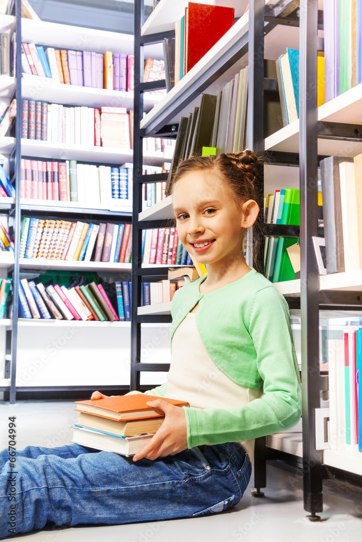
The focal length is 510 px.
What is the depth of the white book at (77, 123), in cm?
302.1
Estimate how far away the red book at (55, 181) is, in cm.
292.4
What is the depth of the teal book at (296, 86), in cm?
117.3
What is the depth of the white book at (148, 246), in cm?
281.8
